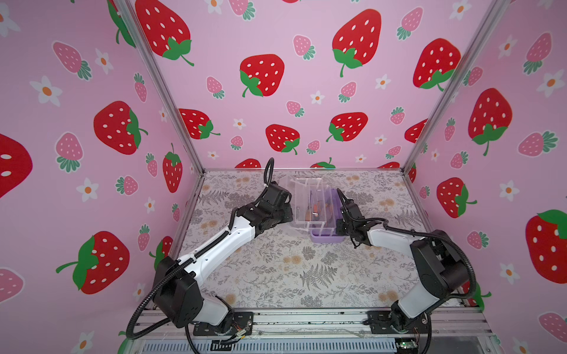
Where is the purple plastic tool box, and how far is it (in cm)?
(324, 200), 91.2 cm
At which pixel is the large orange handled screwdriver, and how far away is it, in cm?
(316, 216), 91.2 cm
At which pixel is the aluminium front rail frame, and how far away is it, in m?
(304, 327), 0.752 m
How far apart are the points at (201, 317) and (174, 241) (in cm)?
56.9
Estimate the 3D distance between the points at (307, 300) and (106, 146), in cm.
83.8
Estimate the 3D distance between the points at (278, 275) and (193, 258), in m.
0.498
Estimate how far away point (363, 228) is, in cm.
70.6
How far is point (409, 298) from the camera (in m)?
0.603
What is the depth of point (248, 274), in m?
0.872
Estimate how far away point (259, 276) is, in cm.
86.6
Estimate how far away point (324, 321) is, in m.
0.772
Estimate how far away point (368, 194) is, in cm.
112.8
